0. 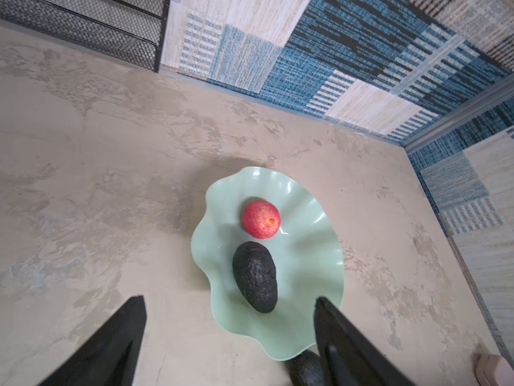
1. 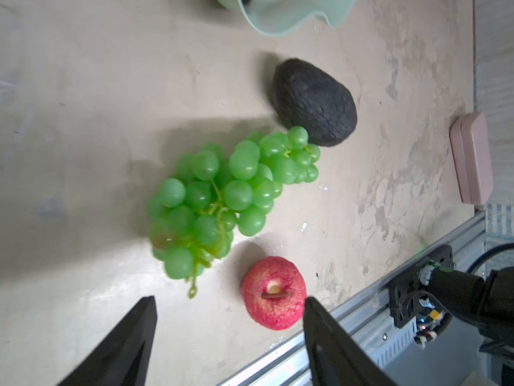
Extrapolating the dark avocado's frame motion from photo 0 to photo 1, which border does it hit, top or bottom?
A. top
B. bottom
A
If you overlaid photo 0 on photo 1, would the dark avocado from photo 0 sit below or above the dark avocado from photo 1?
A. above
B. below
B
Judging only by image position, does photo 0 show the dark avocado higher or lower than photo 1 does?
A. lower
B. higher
A
